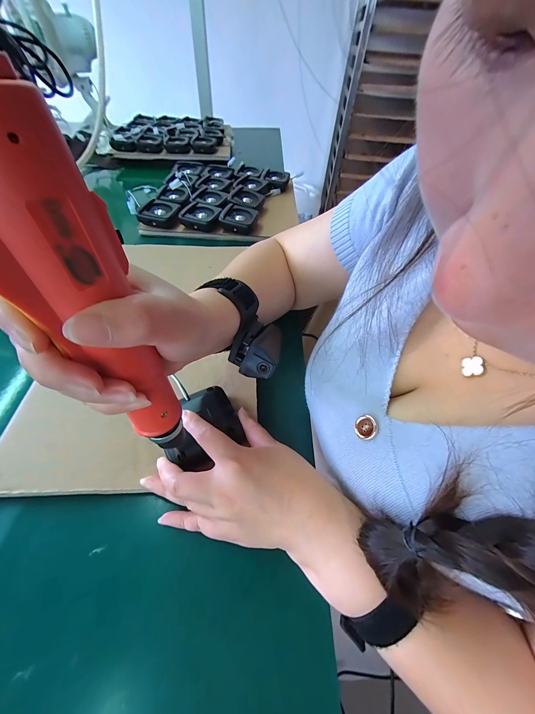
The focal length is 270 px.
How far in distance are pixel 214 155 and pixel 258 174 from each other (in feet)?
0.716

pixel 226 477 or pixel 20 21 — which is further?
pixel 20 21

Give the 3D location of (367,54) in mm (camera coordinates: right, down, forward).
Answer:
(398, -1203, 1074)

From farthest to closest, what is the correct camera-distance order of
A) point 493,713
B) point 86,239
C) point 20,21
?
point 20,21 → point 493,713 → point 86,239

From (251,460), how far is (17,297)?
169mm

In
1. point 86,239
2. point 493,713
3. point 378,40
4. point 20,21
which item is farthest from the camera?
point 378,40

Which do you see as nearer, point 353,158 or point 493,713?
point 493,713

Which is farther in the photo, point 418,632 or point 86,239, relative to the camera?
point 418,632

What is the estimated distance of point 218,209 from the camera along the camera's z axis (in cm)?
52.6

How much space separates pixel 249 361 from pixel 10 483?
9.05 inches

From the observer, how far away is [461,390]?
18.0cm

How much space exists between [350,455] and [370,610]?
9.5 cm

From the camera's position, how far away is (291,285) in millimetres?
319

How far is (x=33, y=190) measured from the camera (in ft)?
0.268

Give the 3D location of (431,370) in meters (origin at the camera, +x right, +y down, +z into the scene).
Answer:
(0.122, 0.010, 0.201)

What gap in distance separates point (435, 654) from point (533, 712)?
0.154 ft

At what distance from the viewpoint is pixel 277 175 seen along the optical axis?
656 mm

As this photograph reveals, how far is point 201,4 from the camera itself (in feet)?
2.614

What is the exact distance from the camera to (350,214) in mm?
255

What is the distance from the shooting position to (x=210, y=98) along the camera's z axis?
3.081 feet

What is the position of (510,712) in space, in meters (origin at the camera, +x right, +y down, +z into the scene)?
(0.133, 0.195, 0.148)

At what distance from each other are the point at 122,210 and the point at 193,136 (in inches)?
16.63

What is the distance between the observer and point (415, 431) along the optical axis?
17.4 cm
